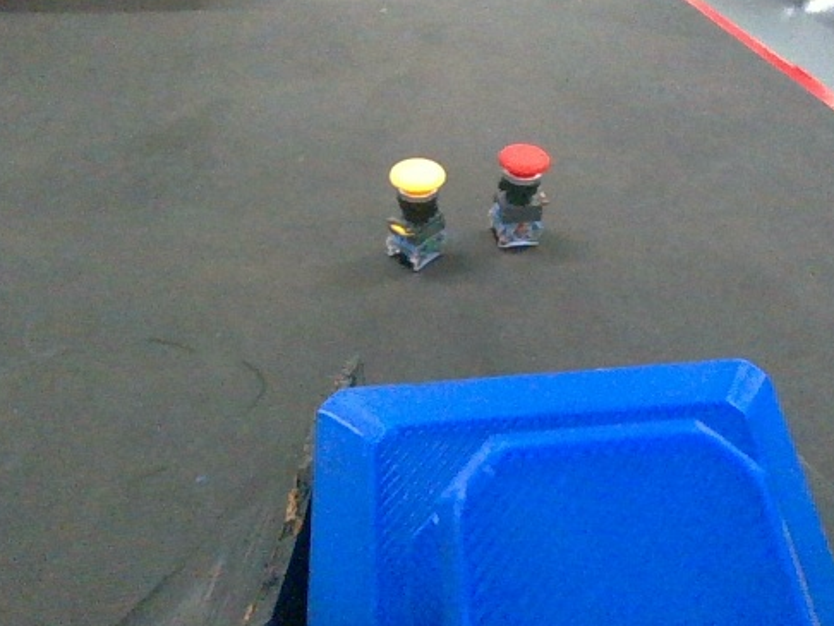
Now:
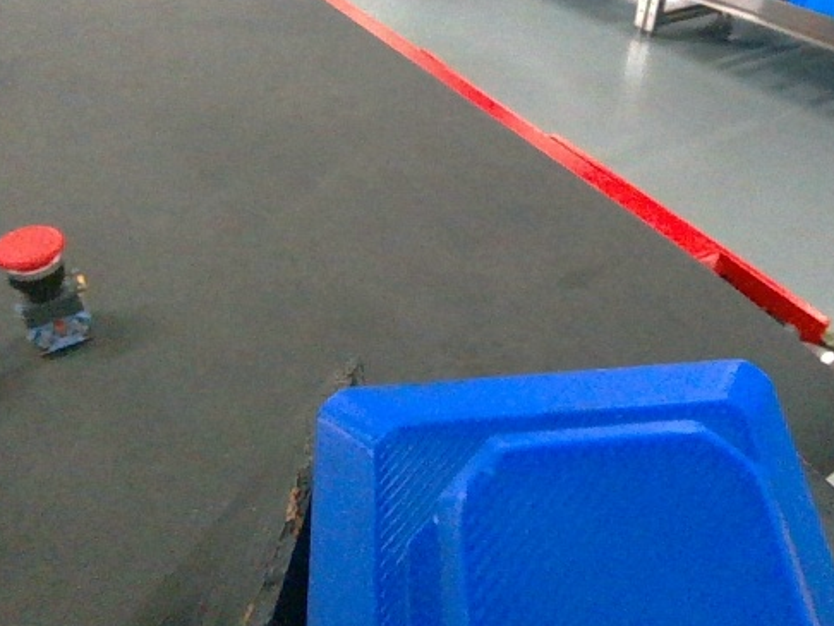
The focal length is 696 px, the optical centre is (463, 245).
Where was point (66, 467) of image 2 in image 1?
[531, 333]
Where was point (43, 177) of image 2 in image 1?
[477, 116]
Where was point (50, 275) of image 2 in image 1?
[533, 185]
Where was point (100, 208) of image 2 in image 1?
hidden
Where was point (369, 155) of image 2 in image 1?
[753, 151]
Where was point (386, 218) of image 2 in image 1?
[776, 208]
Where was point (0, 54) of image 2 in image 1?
[428, 14]
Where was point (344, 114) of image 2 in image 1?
[724, 110]
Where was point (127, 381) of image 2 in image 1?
[569, 284]
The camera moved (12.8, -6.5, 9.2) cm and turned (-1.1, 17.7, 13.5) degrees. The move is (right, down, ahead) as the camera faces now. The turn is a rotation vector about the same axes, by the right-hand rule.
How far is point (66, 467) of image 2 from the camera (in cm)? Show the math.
In image 1: (531, 333)
Lens distortion: small
Corrected for the turn = (531, 333) rotated by (1.1, -17.7, -13.5) degrees = (333, 328)
Disparity in x = 333 - 66 = 267 px
Pixels from centre = 333 - 463 = -130 px
Depth = (focal length * move right - pixels from centre * move ahead) / disparity = (696 * 12.8 - (-130) * 9.2) / 267 = (8908.8 - (-1196)) / 267 = 10104.8 / 267 = 37.8 cm
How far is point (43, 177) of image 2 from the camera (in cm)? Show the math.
In image 1: (477, 116)
Lens distortion: small
Corrected for the turn = (477, 116) rotated by (1.1, -17.7, -13.5) degrees = (223, 122)
Disparity in x = 223 - 43 = 180 px
Pixels from centre = 223 - 463 = -240 px
Depth = (focal length * move right - pixels from centre * move ahead) / disparity = (696 * 12.8 - (-240) * 9.2) / 180 = (8908.8 - (-2208)) / 180 = 11116.8 / 180 = 61.8 cm
